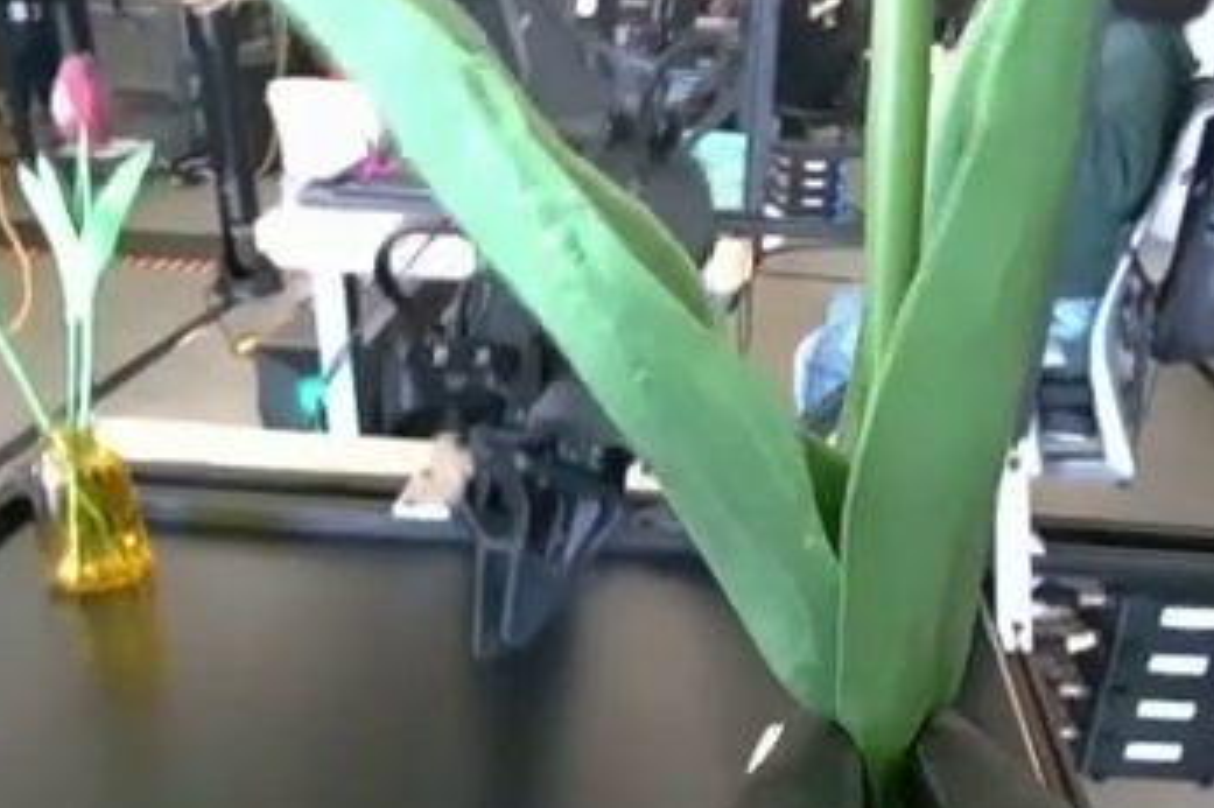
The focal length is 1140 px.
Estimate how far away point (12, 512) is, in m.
0.834
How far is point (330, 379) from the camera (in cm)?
195.3
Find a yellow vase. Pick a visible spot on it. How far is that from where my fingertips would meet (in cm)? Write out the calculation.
Where the fingertips would meet: pixel (879, 771), depth ~ 11.0 cm
Yellow vase: pixel (92, 533), depth ~ 74.8 cm
Ahead = object depth - fingertip depth = 74.8 - 11.0 = 63.8 cm
Right of the fingertips ~ -46.2 cm
Down from the fingertips ~ -4.6 cm
Total distance = sqrt(ahead**2 + right**2 + down**2) = sqrt(63.8**2 + (-46.2)**2 + (-4.6)**2) = 78.9 cm
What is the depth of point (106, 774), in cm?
60.5
